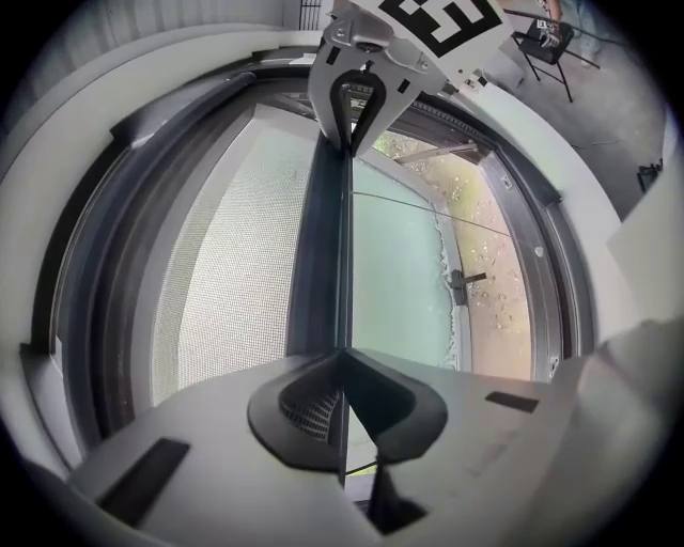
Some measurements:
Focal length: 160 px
Q: Hey, which is nearer the camera, point column 198, row 335 or point column 293, row 315?
A: point column 293, row 315
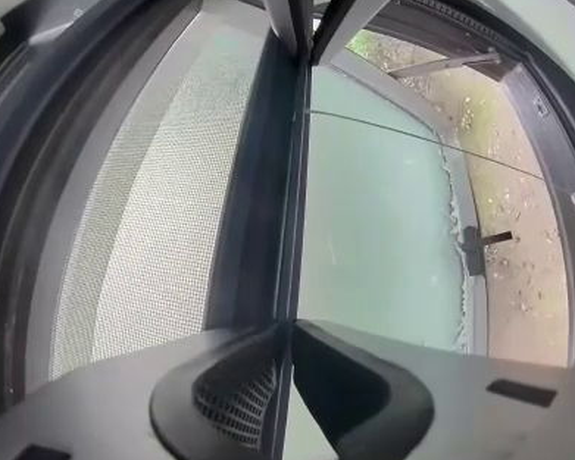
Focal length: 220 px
Q: Hey, which is nearer the camera, point column 163, row 143 or point column 330, row 319?
A: point column 163, row 143
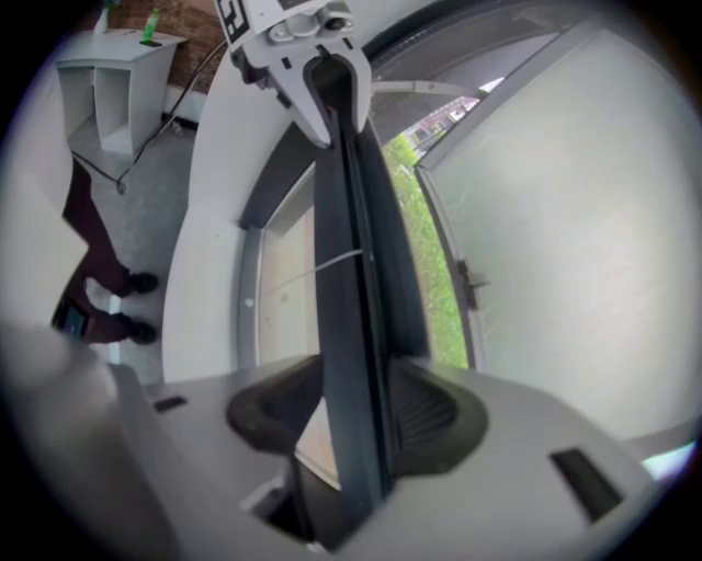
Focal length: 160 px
Q: Hey, which is nearer the camera, point column 465, row 286 or point column 279, row 198?
A: point column 465, row 286
